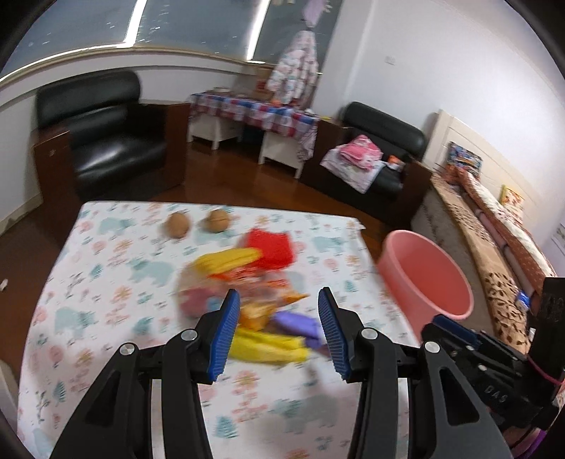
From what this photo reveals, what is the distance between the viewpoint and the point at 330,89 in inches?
66.82

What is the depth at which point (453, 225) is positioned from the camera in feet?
2.623

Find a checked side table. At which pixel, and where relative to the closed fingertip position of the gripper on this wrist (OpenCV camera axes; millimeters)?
[254, 113], offset (-208, -1050, 1403)

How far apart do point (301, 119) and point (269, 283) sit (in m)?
1.545

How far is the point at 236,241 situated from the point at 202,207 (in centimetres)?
8.7

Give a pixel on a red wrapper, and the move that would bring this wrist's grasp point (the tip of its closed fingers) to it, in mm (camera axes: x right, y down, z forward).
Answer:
(269,247), offset (-13, -25, 141)

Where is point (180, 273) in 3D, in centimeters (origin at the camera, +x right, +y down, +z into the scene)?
(-12.3, 4.2, 24.6)

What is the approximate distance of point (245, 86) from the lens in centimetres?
196.0

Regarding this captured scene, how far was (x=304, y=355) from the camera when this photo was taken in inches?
7.16

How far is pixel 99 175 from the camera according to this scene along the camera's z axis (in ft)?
2.208

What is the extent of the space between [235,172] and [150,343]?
1592 millimetres

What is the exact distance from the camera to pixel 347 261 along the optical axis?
34.0 cm

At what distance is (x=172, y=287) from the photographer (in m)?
0.229

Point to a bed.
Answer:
(494, 226)

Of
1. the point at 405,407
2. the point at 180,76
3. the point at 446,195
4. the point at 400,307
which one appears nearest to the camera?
the point at 405,407

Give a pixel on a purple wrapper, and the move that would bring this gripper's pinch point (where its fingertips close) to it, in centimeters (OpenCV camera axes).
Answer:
[296,323], offset (1.6, 4.8, 7.4)

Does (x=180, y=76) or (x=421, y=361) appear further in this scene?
(x=180, y=76)

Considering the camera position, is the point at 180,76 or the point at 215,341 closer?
the point at 215,341

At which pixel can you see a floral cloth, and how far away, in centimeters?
[105,282], 19.9 centimeters

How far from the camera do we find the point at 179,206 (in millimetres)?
325

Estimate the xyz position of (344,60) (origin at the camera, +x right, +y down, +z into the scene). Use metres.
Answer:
(0.597, -1.686, 1.471)

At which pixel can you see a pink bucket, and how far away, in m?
(427, 278), 0.415 m

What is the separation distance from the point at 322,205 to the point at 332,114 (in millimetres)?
1044
